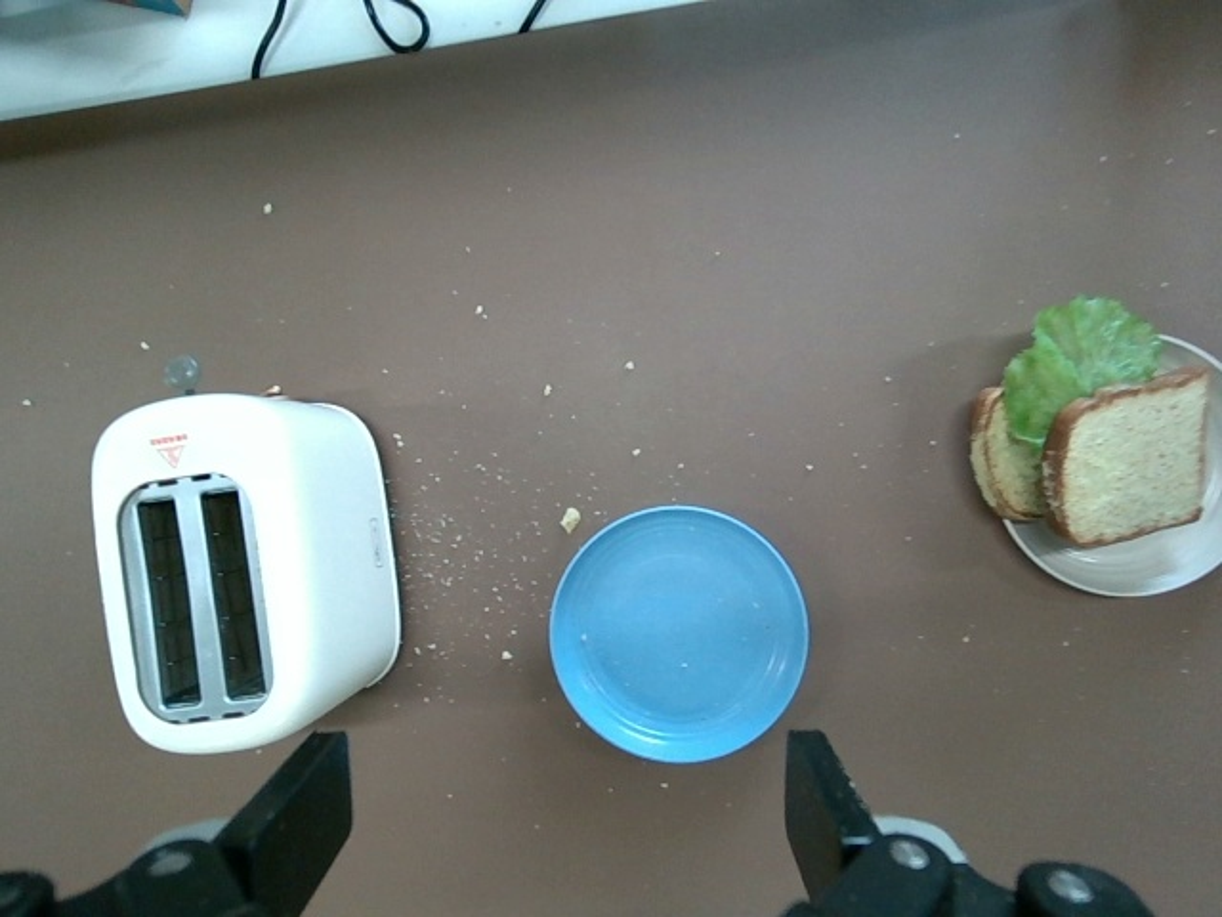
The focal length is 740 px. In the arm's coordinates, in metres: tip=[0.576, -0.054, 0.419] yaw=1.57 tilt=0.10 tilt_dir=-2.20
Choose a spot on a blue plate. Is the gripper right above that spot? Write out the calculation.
Blue plate: pixel (680, 631)
Going straight down, the gripper lands at: (650, 531)
Error right in the image ≈ 0.023 m
Error up in the image ≈ -0.080 m
Image right, in the arm's axes = (cos(yaw), sin(yaw)) = (cos(1.57), sin(1.57)) = (0.001, 1.000)
Image up, in the arm's axes = (-sin(yaw), cos(yaw)) = (-1.000, 0.001)
Move = error right * image right + error up * image up = 0.023 * (0.001, 1.000) + (-0.080) * (-1.000, 0.001) = (0.080, 0.023) m
Target = tip + move = (0.576, -0.054) + (0.080, 0.023) = (0.656, -0.031) m
Distance to move = sqrt(0.080^2 + 0.023^2) = 0.083 m
Lined up (within 0.02 m)? 0.083 >= 0.02, so no
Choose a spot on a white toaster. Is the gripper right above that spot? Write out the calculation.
White toaster: pixel (247, 570)
Going straight down, the gripper lands at: (650, 531)
Error right in the image ≈ -0.248 m
Error up in the image ≈ -0.007 m
Image right, in the arm's axes = (cos(yaw), sin(yaw)) = (cos(1.57), sin(1.57)) = (0.001, 1.000)
Image up, in the arm's axes = (-sin(yaw), cos(yaw)) = (-1.000, 0.001)
Move = error right * image right + error up * image up = -0.248 * (0.001, 1.000) + (-0.007) * (-1.000, 0.001) = (0.007, -0.248) m
Target = tip + move = (0.576, -0.054) + (0.007, -0.248) = (0.583, -0.302) m
Distance to move = sqrt(0.007^2 + (-0.248)^2) = 0.248 m
Lined up (within 0.02 m)? 0.248 >= 0.02, so no
